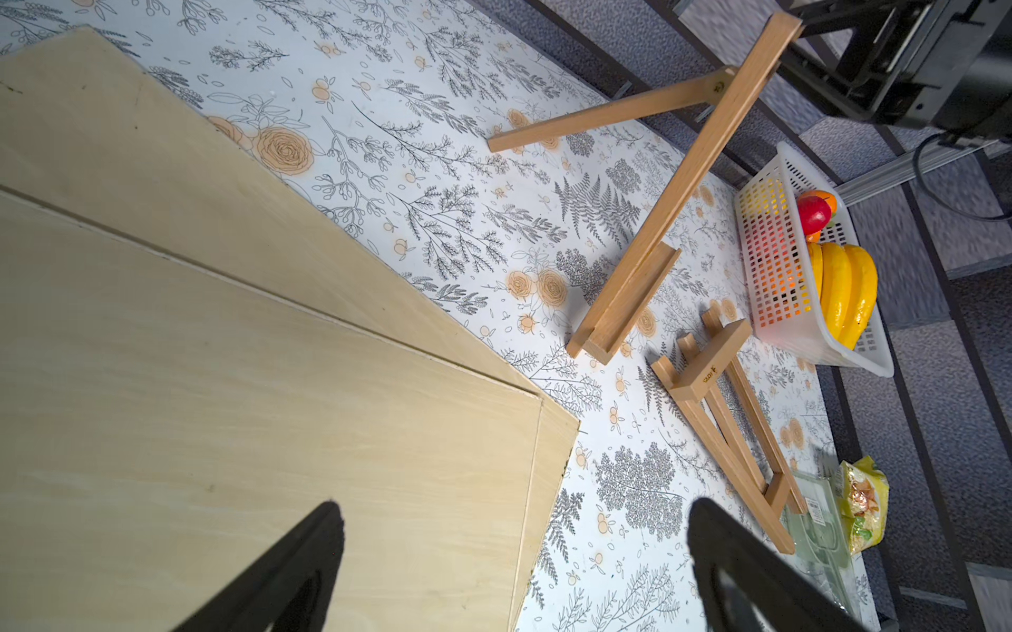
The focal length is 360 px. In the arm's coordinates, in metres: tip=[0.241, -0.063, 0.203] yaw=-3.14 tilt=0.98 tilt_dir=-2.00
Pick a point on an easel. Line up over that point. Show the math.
Easel: at (592, 336)
Where the gripper would land: (371, 486)
Offset right in the picture ≈ 0.175 m
Offset up in the picture ≈ 0.118 m
Picture right, in the arm's axes = (cos(yaw), sin(yaw)) = (cos(-3.14), sin(-3.14)) = (-1.000, -0.002)
Picture up, in the arm's axes = (-sin(yaw), cos(yaw)) = (0.002, -1.000)
Move = offset right × picture right + offset up × picture up = 0.175 × (-1.000, -0.002) + 0.118 × (0.002, -1.000) = (-0.175, -0.118) m
Goal = tip + move = (0.241, -0.063) + (-0.175, -0.118) = (0.066, -0.181) m
Distance to move = √((-0.175)² + (-0.118)²) = 0.211 m
Lined up before the move (within 0.02 m)? 0.211 ≥ 0.02, so no
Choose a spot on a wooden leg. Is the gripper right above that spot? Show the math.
Wooden leg: at (781, 29)
Where the gripper would land: (371, 486)
Offset right in the picture ≈ 0.150 m
Offset up in the picture ≈ 0.234 m
Picture right, in the arm's axes = (cos(yaw), sin(yaw)) = (cos(-3.14), sin(-3.14)) = (-1.000, -0.002)
Picture up, in the arm's axes = (-sin(yaw), cos(yaw)) = (0.002, -1.000)
Move = offset right × picture right + offset up × picture up = 0.150 × (-1.000, -0.002) + 0.234 × (0.002, -1.000) = (-0.150, -0.234) m
Goal = tip + move = (0.241, -0.063) + (-0.150, -0.234) = (0.091, -0.297) m
Distance to move = √((-0.150)² + (-0.234)²) = 0.278 m
Lined up (within 0.02 m)? 0.278 ≥ 0.02, so no
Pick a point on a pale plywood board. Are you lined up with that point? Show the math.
Pale plywood board: at (198, 409)
Where the gripper would land: (371, 486)
Offset right in the picture ≈ -0.101 m
Offset up in the picture ≈ 0.040 m
Picture right, in the arm's axes = (cos(yaw), sin(yaw)) = (cos(-3.14), sin(-3.14)) = (-1.000, -0.002)
Picture up, in the arm's axes = (-sin(yaw), cos(yaw)) = (0.002, -1.000)
Move = offset right × picture right + offset up × picture up = -0.101 × (-1.000, -0.002) + 0.040 × (0.002, -1.000) = (0.101, -0.040) m
Goal = tip + move = (0.241, -0.063) + (0.101, -0.040) = (0.342, -0.103) m
Distance to move = √(0.101² + (-0.040)²) = 0.109 m
Lined up (within 0.02 m)? 0.109 ≥ 0.02, so no
